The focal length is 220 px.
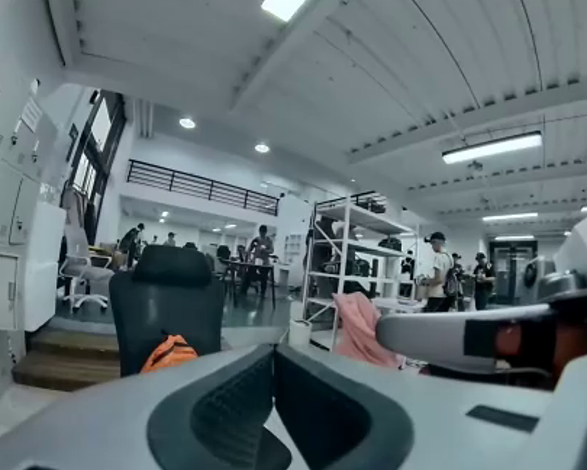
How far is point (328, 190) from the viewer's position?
19.618 ft

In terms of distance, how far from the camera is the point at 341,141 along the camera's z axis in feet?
9.850

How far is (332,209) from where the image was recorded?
2785mm

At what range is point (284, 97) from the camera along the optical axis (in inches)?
87.50

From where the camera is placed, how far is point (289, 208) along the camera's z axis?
5.545 metres

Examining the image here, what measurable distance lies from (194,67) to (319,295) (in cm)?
319.3

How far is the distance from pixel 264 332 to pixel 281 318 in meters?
0.601

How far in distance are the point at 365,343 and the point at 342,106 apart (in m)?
2.421

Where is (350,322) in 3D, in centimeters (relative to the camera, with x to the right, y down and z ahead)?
(50.8, 77.3, 185.4)

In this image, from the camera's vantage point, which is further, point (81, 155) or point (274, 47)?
point (81, 155)

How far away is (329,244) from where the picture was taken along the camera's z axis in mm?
2862

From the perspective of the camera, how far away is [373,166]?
11.857 ft

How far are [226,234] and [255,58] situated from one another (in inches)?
170.41

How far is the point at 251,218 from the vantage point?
535.8cm

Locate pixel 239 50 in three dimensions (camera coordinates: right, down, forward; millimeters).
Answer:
(-443, -1657, 1595)

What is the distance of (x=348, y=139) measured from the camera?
2934mm

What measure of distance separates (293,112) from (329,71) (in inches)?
29.23

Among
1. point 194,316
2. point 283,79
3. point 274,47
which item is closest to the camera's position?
point 194,316

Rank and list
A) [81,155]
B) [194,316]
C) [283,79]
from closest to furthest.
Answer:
1. [194,316]
2. [283,79]
3. [81,155]

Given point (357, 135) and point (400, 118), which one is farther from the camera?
point (357, 135)

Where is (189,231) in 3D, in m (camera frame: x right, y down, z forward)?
(-2.784, -0.106, 5.489)

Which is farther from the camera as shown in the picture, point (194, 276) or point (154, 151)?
point (154, 151)

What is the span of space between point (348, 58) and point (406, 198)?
3442mm
